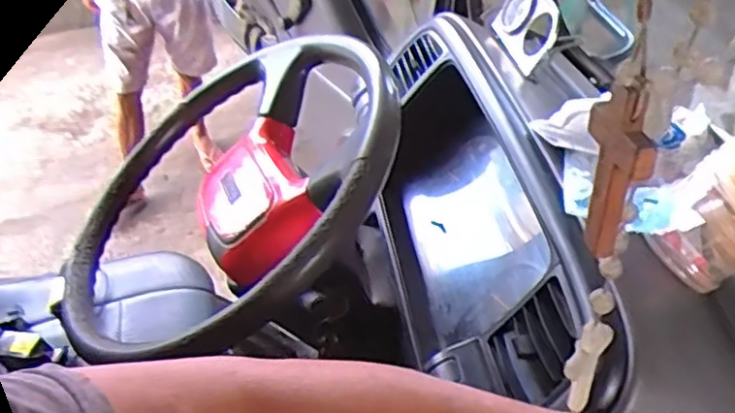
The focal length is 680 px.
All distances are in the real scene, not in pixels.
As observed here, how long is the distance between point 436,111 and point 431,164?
0.221ft

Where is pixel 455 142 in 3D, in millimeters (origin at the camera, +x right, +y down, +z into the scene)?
(108, -79, 841)

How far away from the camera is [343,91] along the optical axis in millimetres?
1260

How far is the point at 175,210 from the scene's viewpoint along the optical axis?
231.8cm

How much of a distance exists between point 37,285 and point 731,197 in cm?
87.0

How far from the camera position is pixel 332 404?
1.328 ft

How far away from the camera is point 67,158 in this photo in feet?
8.925

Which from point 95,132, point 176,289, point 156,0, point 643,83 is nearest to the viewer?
point 643,83

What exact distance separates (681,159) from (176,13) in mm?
1832

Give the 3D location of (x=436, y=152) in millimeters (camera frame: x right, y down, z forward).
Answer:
(88, -69, 870)

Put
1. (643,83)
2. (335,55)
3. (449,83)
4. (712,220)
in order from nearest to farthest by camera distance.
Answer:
1. (643,83)
2. (712,220)
3. (335,55)
4. (449,83)

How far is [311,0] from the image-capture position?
1299mm

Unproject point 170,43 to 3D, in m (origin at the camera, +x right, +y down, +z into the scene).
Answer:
(-0.639, -0.529, 2.213)

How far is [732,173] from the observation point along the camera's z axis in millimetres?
535

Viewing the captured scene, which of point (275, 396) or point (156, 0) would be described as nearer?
point (275, 396)

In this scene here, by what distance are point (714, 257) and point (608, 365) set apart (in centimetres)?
15.5

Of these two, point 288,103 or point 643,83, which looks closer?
point 643,83

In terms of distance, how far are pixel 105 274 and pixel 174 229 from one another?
1.362m

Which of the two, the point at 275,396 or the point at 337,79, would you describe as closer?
the point at 275,396

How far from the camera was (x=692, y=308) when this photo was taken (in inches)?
22.69

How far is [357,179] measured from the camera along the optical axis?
0.550m

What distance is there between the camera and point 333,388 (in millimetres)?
411

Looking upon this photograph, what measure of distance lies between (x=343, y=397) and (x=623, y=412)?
7.80 inches
